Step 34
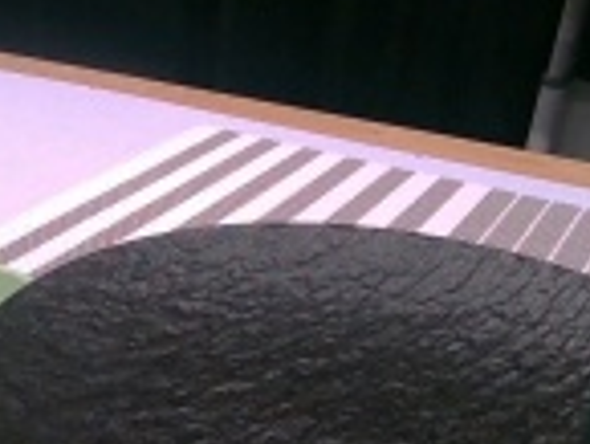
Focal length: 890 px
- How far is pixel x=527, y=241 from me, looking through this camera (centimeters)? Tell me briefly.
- The camera is 37.2 cm from pixel x=527, y=241.
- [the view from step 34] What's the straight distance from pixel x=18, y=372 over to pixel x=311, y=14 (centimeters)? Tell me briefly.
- roughly 173.7 cm
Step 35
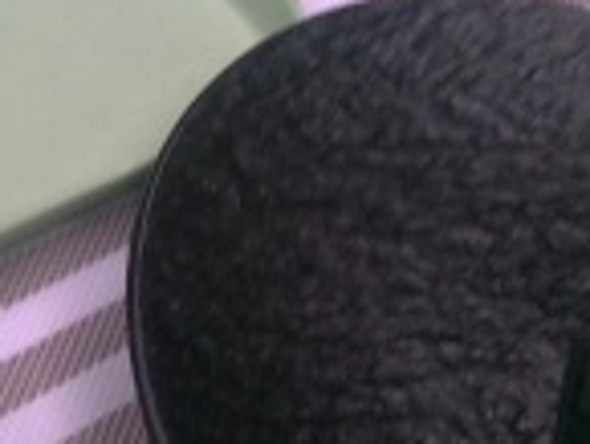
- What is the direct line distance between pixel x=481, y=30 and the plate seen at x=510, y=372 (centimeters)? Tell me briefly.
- The distance is about 9.7 cm.
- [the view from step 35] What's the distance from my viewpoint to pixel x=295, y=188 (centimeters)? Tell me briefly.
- About 21.8 cm.
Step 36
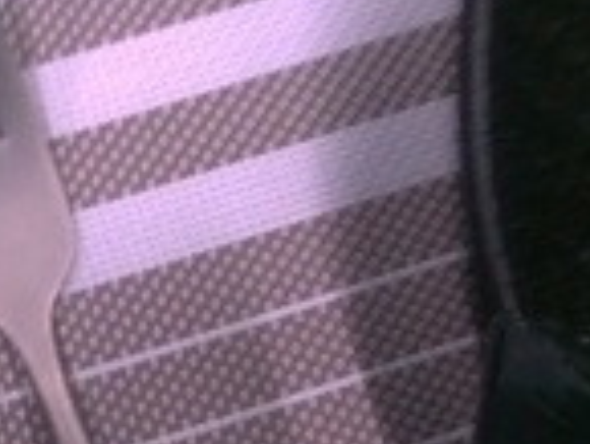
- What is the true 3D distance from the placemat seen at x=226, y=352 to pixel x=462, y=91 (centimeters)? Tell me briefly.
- Looks like 4.7 cm.
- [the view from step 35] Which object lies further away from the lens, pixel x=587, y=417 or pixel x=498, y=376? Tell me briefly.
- Pixel x=498, y=376 sits farther back.
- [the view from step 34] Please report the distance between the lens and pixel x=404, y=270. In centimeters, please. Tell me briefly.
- Around 29.8 cm.
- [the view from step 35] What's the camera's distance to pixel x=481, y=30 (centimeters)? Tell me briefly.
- Depth: 26.1 cm.
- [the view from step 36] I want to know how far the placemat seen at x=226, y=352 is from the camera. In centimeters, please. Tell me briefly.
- 13.1 cm from the camera.
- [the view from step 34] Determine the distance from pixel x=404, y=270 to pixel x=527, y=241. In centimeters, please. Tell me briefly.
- approx 9.1 cm
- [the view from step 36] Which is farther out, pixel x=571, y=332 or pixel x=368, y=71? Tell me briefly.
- My answer is pixel x=368, y=71.
